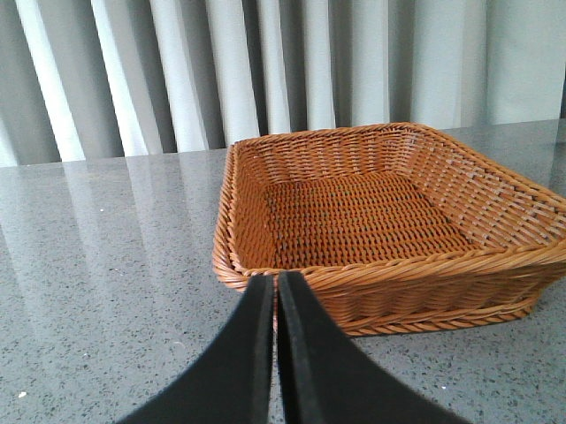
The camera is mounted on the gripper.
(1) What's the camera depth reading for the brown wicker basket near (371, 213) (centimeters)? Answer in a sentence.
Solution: The distance from the camera to the brown wicker basket near (371, 213) is 43.2 cm.
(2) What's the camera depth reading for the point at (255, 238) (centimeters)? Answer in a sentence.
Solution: The distance from the camera to the point at (255, 238) is 34.6 cm.
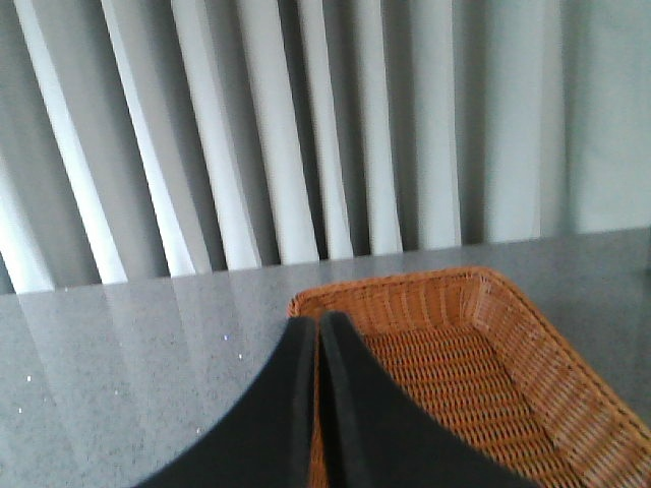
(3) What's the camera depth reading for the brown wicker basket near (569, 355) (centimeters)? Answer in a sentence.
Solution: The distance from the camera to the brown wicker basket near (569, 355) is 41.8 cm.
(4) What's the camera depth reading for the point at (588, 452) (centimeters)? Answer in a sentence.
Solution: The distance from the camera to the point at (588, 452) is 36.8 cm.
